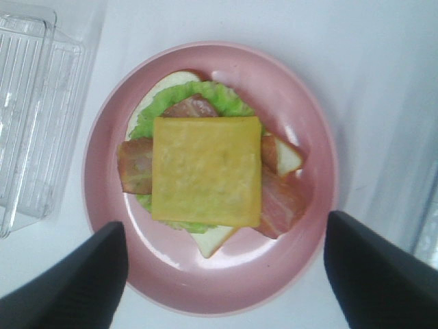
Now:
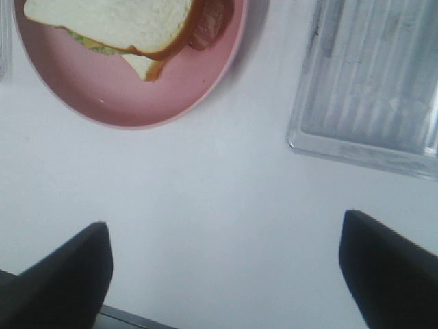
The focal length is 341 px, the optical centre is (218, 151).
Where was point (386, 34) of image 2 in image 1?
out of view
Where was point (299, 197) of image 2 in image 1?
out of view
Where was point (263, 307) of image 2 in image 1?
out of view
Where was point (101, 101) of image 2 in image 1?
[152, 264]
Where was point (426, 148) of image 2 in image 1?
out of view
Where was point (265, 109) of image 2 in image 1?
[333, 305]
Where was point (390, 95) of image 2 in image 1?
out of view
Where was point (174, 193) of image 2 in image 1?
out of view
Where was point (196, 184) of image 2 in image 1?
out of view
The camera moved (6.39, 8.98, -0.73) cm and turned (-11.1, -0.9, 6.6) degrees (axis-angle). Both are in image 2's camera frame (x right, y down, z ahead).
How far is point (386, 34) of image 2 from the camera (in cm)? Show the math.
Match in image 1: out of view, so can't triangulate
Depth ≈ 25.3 cm
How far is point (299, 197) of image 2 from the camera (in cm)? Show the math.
Match in image 1: out of view, so can't triangulate
Depth ≈ 29.7 cm
